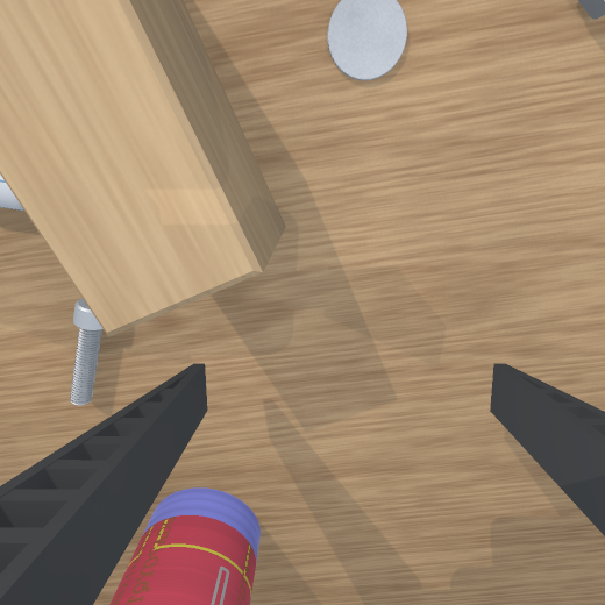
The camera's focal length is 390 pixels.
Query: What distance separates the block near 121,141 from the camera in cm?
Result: 7.4 centimeters.
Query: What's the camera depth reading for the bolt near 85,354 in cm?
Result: 15.1 centimeters.
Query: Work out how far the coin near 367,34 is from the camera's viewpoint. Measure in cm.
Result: 11.7 centimeters.
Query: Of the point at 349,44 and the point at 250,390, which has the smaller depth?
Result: The point at 349,44.
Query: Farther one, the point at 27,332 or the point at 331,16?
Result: The point at 27,332.
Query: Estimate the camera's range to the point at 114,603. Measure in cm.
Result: 14.6 centimeters.
